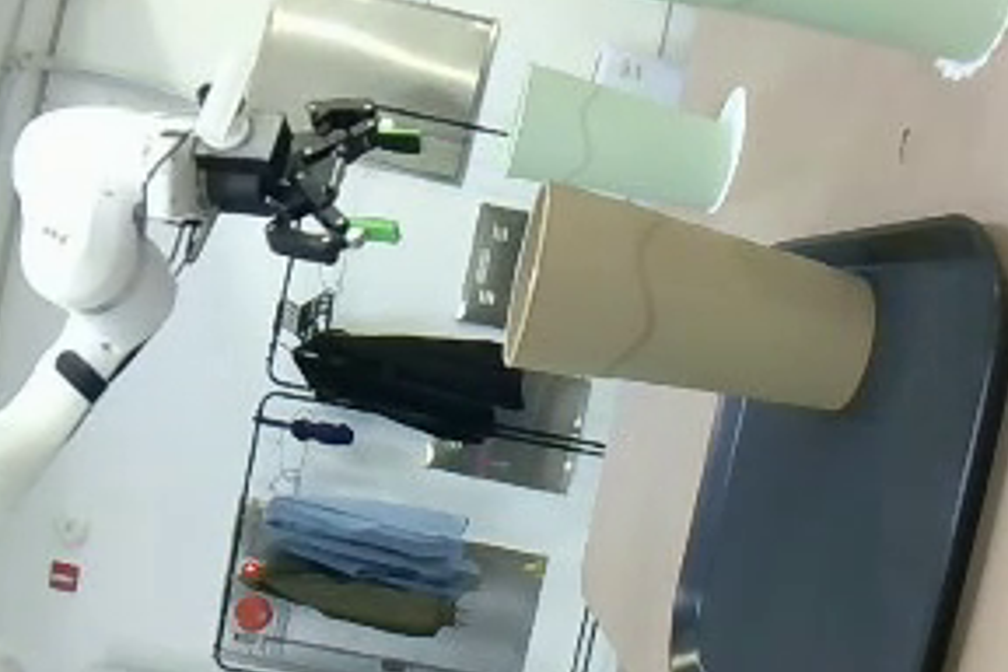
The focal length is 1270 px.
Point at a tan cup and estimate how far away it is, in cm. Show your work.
Pixel: (628, 292)
Edge pixels: (516, 270), (869, 341)
Apparent size = √((869 − 516)² + (341 − 270)²) = 360 px
Actual size ≈ 16.0 cm
Depth = focal length × actual size ÷ apparent size = 1270 × 16.0 ÷ 360 = 56.4 cm
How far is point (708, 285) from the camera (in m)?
0.540
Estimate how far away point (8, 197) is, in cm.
391.0
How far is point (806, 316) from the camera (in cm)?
55.0
